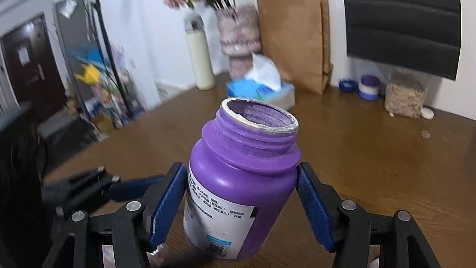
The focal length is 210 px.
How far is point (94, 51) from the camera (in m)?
1.911
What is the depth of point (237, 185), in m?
0.084
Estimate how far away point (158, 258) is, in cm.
19.5
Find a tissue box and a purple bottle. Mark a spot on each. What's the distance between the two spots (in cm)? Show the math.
Tissue box: pixel (243, 88), depth ≈ 46.9 cm
Purple bottle: pixel (245, 158), depth ≈ 8.7 cm
Difference in the image plane ≈ 7.2 cm
Depth difference = 46.9 - 8.7 = 38.2 cm
Distance = √(difference in the image plane² + depth difference²) = √(7.2² + 38.2²) = 38.9 cm
